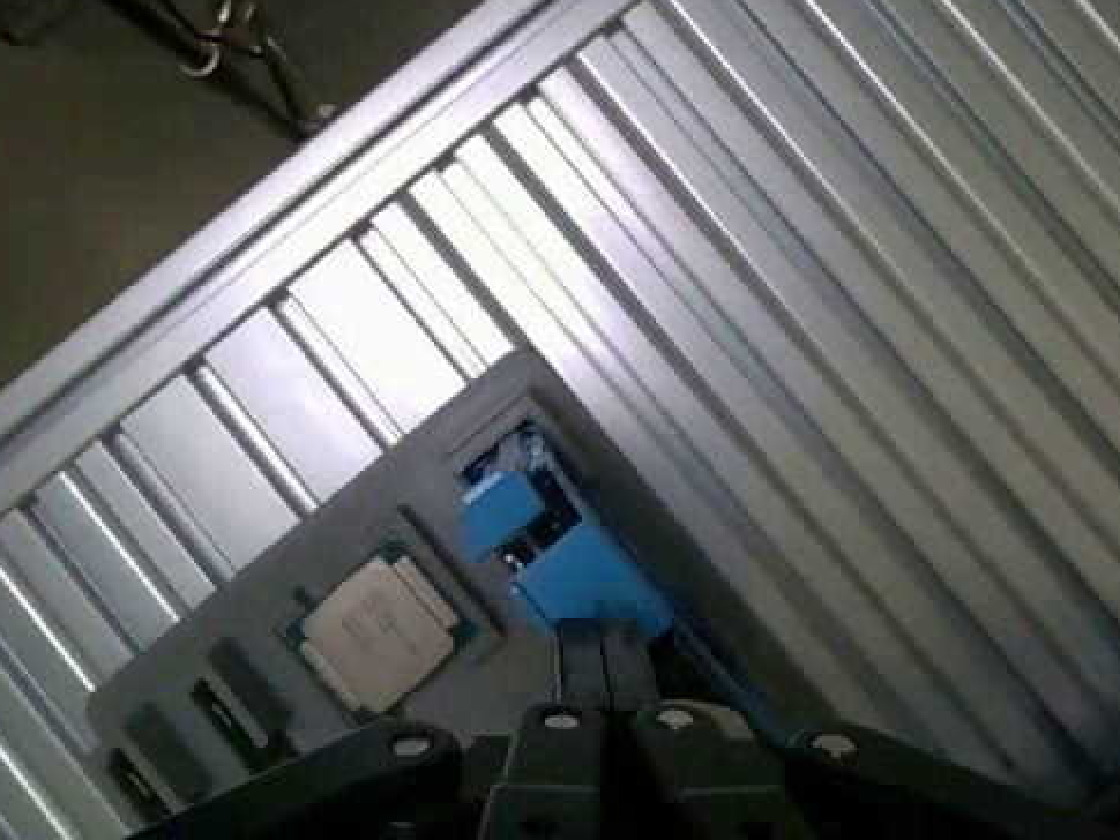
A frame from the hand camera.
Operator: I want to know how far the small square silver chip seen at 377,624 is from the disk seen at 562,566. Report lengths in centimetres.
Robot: 15.8 centimetres
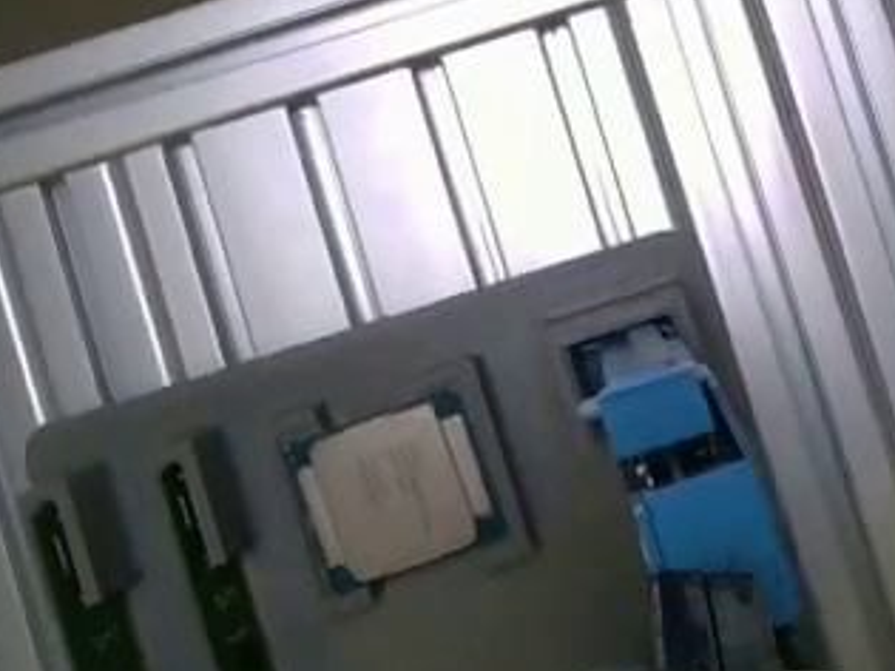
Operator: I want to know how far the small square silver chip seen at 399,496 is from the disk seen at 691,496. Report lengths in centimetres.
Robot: 15.9 centimetres
